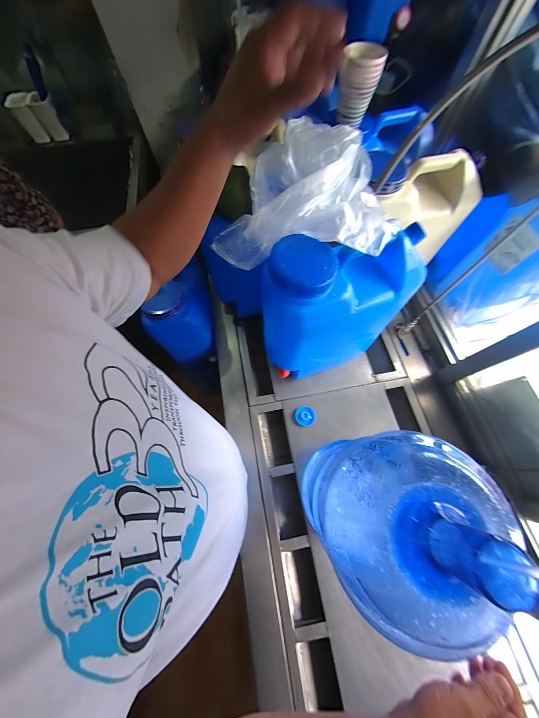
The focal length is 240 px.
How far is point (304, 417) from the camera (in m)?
0.71
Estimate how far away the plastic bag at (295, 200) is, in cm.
43.3
